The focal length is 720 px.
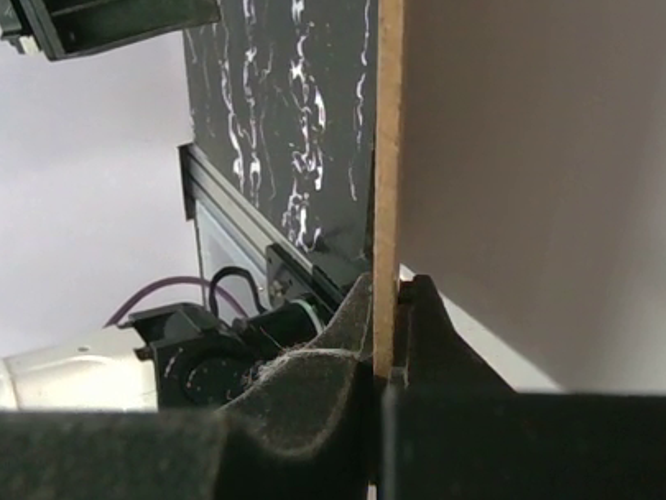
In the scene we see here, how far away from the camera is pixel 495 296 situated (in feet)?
1.243

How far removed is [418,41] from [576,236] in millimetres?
139

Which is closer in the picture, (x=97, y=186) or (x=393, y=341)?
(x=393, y=341)

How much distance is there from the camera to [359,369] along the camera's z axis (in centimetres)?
9.3

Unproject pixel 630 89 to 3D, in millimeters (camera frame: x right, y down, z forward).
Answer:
(117, -63, 264)

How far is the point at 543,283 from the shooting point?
0.342 meters

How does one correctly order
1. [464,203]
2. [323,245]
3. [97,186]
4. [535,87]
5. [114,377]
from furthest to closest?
[97,186], [323,245], [114,377], [464,203], [535,87]

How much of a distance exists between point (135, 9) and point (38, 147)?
15.73 inches

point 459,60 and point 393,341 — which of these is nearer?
point 393,341

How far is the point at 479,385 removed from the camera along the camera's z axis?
84 millimetres

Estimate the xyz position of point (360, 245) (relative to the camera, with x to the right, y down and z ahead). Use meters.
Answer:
(0.021, -0.003, 0.507)

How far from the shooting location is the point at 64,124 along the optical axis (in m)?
0.725

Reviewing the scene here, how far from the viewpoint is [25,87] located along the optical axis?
0.692 metres

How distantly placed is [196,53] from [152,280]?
292 millimetres

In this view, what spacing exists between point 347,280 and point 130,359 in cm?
15.8

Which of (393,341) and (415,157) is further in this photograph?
(415,157)

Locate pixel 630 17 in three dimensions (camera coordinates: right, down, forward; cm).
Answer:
(11.3, -8.9, 25.4)

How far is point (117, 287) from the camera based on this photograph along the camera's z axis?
847mm

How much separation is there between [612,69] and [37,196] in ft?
2.055

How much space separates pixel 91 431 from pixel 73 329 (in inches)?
33.91

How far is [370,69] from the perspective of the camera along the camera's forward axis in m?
0.430

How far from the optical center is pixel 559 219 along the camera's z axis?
0.320 m

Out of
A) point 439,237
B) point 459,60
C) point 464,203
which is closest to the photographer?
point 459,60
